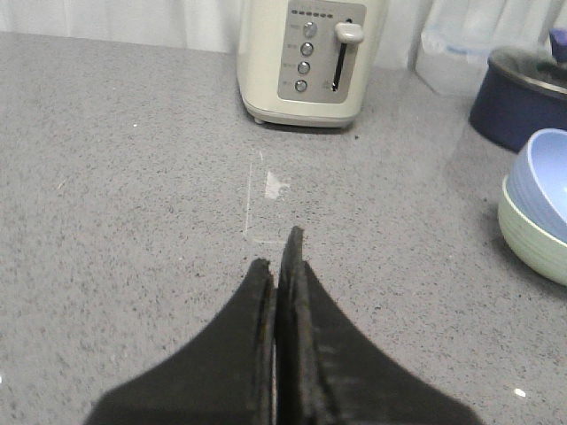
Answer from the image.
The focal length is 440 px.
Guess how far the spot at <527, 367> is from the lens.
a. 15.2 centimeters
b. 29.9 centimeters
b
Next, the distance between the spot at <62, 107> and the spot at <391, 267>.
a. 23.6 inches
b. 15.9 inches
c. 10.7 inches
b
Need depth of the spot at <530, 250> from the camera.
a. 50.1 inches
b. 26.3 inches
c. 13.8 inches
c
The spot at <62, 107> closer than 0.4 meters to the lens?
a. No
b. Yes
a
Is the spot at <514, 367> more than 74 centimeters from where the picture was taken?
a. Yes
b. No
b
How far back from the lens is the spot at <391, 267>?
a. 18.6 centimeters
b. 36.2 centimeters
b
